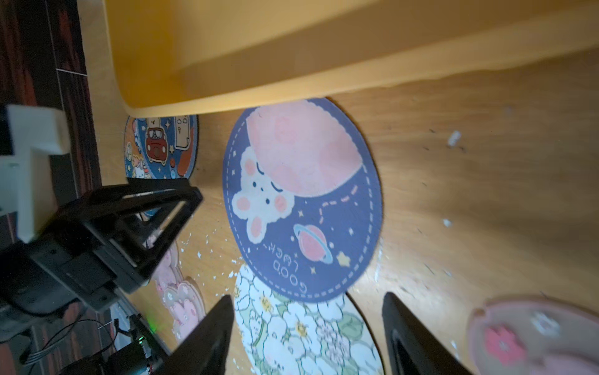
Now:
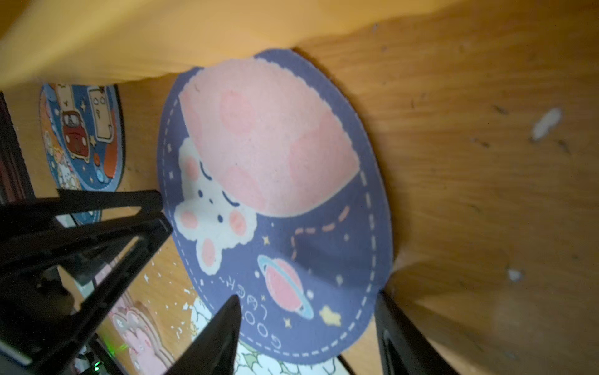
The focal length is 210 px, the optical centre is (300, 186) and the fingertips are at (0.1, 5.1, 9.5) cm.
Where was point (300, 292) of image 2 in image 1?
[324, 245]
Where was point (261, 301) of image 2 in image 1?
[294, 258]
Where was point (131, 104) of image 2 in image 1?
[207, 124]
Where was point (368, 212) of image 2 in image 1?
[368, 187]
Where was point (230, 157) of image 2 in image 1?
[279, 158]
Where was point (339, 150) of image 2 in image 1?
[350, 153]
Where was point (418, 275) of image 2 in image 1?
[395, 227]
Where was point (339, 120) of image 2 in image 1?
[350, 136]
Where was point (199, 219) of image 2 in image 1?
[251, 202]
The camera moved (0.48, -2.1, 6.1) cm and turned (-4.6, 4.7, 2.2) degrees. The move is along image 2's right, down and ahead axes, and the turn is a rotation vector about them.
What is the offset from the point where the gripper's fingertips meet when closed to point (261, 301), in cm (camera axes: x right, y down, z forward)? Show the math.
Same point in image 1: (294, 258)
Lens distortion: small
Without the rotation = (294, 258) rotated by (4.6, -4.7, -2.2) degrees = (279, 240)
Disparity in y = 240 − 301 = -61 px
Pixels from centre = 240 − 186 = 54 px
Depth = (focal length × move down − pixels from centre × move ahead) ÷ disparity = (210 × (-2.1) − 54 × 6.1) ÷ (-61) = (-441 − 329.4) ÷ (-61) = -770.4 ÷ (-61) = 12.6 cm
Right of the camera ≈ -2.4 cm
Down from the camera ≈ 6.4 cm
From the fingertips = (right, down, depth) − fingertips = (-2.4, 6.4, 12.6) − (0.1, 5.1, 9.5) = (-2.5, 1.3, 3.1) cm
If I closed now, would that point be between the fingertips? no
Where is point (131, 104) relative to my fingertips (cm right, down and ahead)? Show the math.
Same point in image 1: (207, 124)
Lens distortion: small
Without the rotation = (207, 124) rotated by (4.6, -4.7, -2.2) degrees = (180, 106)
Disparity in x = 180 − 131 = 49 px
Pixels from centre = 180 − 300 = -120 px
Depth = (focal length × move right − pixels from centre × move ahead) ÷ disparity = (210 × 0.48 − (-120) × 6.1) ÷ 49 = (100.8 − (-732)) ÷ 49 = 832.8 ÷ 49 = 17.0 cm
Right of the camera ≈ -13.8 cm
Down from the camera ≈ -6.2 cm
From the fingertips = (right, down, depth) − fingertips = (-13.8, -6.2, 17.0) − (0.1, 5.1, 9.5) = (-13.9, -11.3, 7.5) cm
If I closed now, would that point be between the fingertips? no
